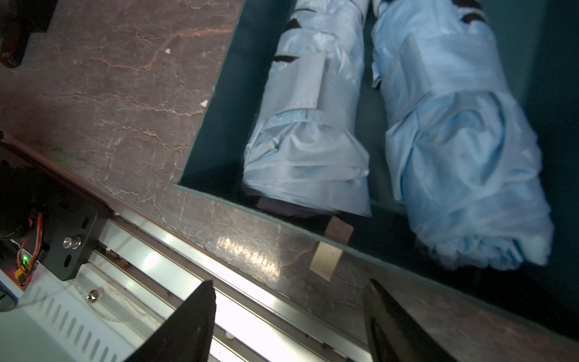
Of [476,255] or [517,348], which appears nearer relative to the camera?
[476,255]

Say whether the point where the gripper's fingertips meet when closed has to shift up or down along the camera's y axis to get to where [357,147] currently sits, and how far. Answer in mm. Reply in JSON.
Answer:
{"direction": "up", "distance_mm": 66}

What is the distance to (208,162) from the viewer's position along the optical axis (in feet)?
0.435

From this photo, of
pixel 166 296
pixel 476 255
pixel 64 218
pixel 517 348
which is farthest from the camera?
pixel 64 218

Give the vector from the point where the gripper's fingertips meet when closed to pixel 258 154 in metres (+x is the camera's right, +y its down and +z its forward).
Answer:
(-0.017, -0.063, 0.026)

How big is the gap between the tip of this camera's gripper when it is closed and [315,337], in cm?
7.7

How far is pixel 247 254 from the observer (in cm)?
16.3

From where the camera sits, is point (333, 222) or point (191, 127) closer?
point (333, 222)

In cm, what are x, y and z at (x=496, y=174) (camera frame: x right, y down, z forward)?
(8.4, -0.1, 8.1)

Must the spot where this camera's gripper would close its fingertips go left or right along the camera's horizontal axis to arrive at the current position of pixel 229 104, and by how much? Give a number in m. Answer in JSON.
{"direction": "left", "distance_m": 0.038}

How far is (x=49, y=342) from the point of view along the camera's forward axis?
0.189 meters

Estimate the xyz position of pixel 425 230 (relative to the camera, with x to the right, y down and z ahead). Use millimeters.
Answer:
(68, 24, 99)

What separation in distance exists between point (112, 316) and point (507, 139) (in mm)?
292

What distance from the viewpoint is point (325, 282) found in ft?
0.482

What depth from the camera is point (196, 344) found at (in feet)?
0.267

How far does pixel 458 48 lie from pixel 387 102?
38 millimetres

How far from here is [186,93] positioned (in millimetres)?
202

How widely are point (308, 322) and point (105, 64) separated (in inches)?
12.88

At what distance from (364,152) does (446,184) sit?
0.132 feet

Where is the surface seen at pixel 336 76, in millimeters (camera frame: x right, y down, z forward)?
(29, -55, 118)

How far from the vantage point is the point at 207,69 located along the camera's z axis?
0.662 feet

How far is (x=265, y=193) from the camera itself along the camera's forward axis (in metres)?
0.113

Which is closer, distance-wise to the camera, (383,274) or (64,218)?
(383,274)

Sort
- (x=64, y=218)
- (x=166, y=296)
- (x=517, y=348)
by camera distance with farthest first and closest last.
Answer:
(x=64, y=218), (x=166, y=296), (x=517, y=348)

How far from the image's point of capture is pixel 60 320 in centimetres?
19.0

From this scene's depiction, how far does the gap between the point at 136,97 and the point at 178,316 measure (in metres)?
0.227

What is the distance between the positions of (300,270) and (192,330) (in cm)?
9.0
